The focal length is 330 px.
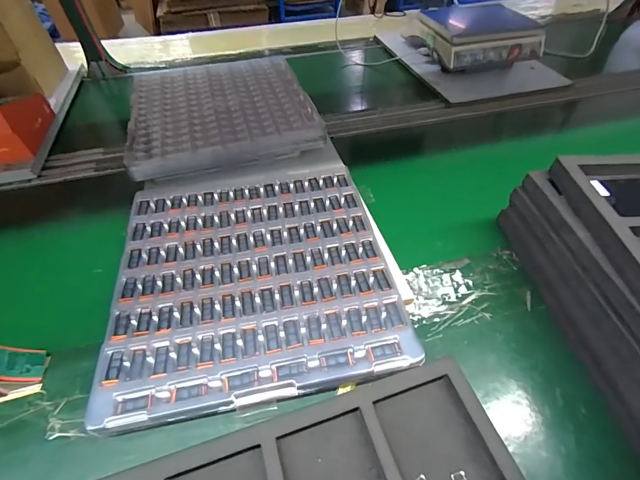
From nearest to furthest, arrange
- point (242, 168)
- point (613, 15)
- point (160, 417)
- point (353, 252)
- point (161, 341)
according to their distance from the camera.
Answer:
point (160, 417), point (161, 341), point (353, 252), point (242, 168), point (613, 15)

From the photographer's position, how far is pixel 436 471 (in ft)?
1.209

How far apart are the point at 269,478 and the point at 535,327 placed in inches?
16.27

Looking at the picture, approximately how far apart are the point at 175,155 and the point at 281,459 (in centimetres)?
54.0

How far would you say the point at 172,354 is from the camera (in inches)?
16.38

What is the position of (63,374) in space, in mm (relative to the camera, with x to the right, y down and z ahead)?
(-339, 178, 440)

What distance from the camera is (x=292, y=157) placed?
27.51 inches

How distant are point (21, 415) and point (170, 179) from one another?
16.71 inches

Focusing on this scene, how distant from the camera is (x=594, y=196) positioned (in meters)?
0.437

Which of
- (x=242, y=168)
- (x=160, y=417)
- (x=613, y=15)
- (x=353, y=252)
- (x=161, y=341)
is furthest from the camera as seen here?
(x=613, y=15)

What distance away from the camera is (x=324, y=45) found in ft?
3.965

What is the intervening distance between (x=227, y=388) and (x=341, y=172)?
1.383ft

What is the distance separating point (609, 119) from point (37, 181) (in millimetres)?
2546

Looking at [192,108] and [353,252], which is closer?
[353,252]

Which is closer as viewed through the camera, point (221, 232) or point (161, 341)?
point (161, 341)

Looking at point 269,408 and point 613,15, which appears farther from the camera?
point 613,15

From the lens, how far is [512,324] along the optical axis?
490 mm

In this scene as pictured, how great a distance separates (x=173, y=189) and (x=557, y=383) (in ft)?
2.207

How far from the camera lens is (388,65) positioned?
1079mm

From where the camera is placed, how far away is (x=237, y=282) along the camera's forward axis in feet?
1.584

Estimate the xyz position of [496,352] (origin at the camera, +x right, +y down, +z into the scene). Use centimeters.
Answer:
(24.5, 15.6, 46.4)

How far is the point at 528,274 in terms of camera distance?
53.3cm

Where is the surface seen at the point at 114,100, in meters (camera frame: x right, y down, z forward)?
(-0.653, -0.444, 1.058)
